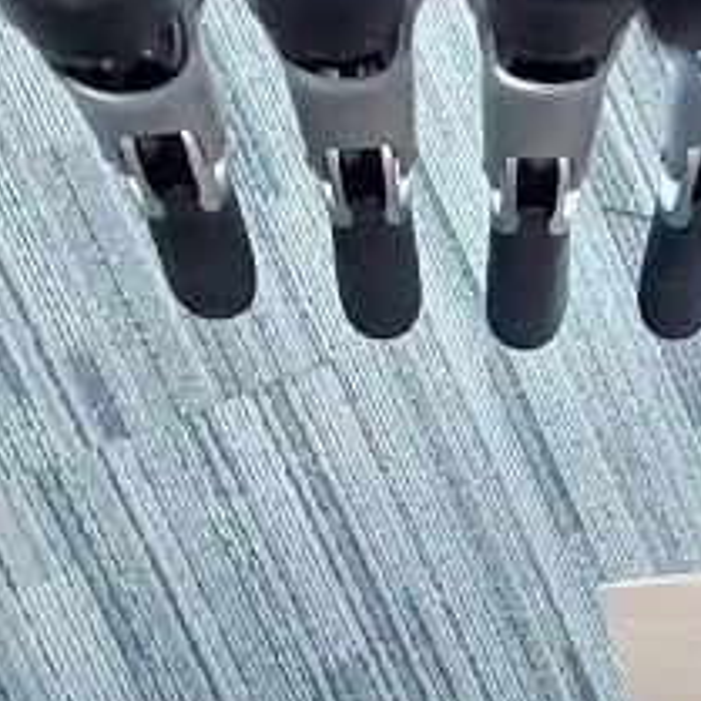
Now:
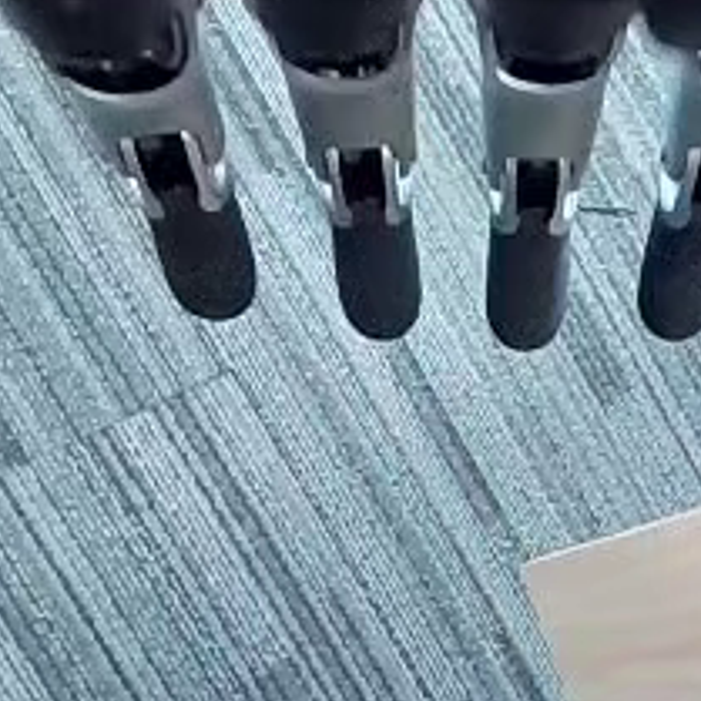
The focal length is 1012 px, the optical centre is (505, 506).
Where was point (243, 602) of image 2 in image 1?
[320, 593]
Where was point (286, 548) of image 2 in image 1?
[367, 543]
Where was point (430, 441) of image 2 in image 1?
[519, 448]
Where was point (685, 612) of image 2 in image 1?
out of view
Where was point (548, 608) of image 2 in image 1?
[621, 635]
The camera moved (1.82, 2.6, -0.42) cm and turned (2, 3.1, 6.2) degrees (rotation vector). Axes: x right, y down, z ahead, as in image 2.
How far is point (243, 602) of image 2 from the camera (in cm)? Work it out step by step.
In image 1: (320, 593)
Lens distortion: small
With the camera's turn undone = (320, 593) rotated by (-2, -3.1, -6.2) degrees = (275, 653)
Parallax in y = 653 - 602 = 51 px
Pixels from centre = 653 - 506 = 147 px
Depth = (focal length * move down - pixels from centre * move ahead) / parallax = (1012 * 2.6 - 147 * (-0.42)) / 51 = (2631.2 - (-61.74)) / 51 = 2692.94 / 51 = 52.8 cm
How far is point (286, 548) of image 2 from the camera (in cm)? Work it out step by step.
In image 1: (367, 543)
Lens distortion: small
With the camera's turn undone = (367, 543) rotated by (-2, -3.1, -6.2) degrees = (317, 597)
Parallax in y = 597 - 548 = 49 px
Pixels from centre = 597 - 506 = 91 px
Depth = (focal length * move down - pixels from centre * move ahead) / parallax = (1012 * 2.6 - 91 * (-0.42)) / 49 = (2631.2 - (-38.22)) / 49 = 2669.42 / 49 = 54.5 cm
